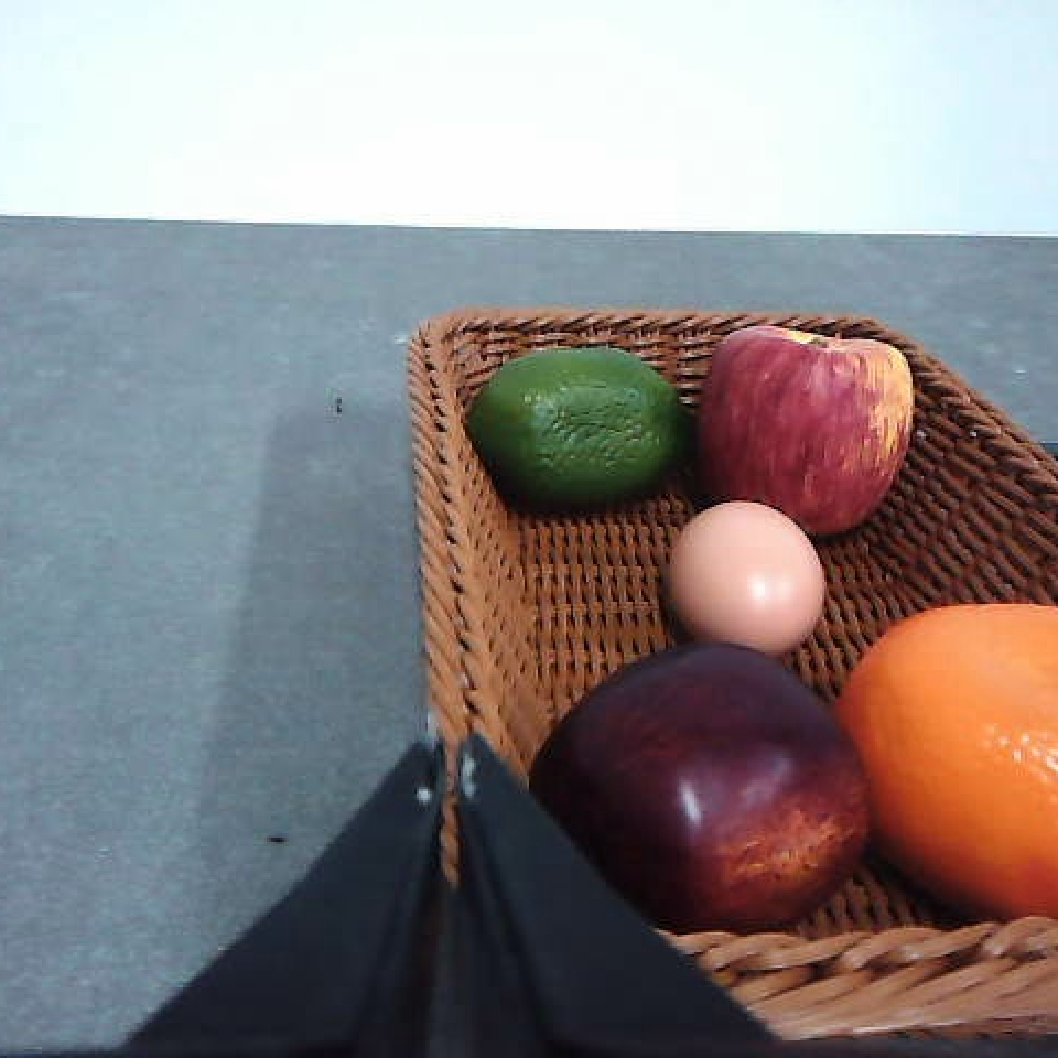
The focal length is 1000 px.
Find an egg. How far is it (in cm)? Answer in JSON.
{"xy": [746, 583], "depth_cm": 28.1}
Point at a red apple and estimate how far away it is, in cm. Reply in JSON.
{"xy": [805, 413], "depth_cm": 32.6}
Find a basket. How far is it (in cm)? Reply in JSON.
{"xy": [541, 605], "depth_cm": 32.6}
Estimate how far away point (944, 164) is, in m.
0.709
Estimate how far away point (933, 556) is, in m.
0.334
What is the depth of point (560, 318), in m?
0.398
